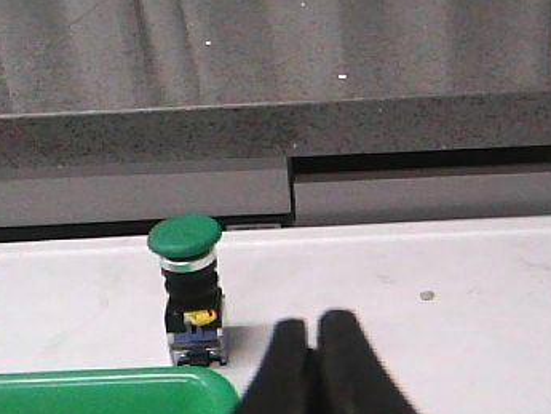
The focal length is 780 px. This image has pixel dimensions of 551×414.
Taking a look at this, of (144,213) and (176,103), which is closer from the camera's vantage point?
(176,103)

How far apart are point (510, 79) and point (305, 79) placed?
142mm

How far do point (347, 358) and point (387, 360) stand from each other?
339 millimetres

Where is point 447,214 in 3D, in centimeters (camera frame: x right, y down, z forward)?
(12.3, 0.6, 56.0)

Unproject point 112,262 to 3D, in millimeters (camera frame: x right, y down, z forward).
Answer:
(-111, 38, 546)

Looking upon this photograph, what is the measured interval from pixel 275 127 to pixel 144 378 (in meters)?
0.200

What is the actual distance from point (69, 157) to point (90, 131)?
0.025 m

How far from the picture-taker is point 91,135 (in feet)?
1.748

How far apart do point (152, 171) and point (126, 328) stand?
0.122 meters

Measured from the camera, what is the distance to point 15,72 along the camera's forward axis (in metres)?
0.632

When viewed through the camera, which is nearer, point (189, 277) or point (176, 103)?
point (189, 277)

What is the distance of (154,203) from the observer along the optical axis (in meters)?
0.565

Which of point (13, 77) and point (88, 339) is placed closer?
point (88, 339)

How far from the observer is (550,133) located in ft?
1.678

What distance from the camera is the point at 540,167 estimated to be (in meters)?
0.539

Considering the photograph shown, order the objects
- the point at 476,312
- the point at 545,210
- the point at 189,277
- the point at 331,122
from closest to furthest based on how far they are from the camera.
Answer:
the point at 189,277 < the point at 476,312 < the point at 331,122 < the point at 545,210

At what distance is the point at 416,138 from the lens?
519 millimetres

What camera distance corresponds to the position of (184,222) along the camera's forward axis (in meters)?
0.421

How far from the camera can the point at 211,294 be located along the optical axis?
1.374 ft

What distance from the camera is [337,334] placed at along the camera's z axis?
0.346 ft

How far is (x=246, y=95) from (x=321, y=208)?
98mm

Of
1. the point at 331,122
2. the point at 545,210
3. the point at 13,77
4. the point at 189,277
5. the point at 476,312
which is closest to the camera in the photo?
the point at 189,277

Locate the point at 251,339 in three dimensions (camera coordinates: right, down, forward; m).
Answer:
(-0.013, 0.075, 0.455)
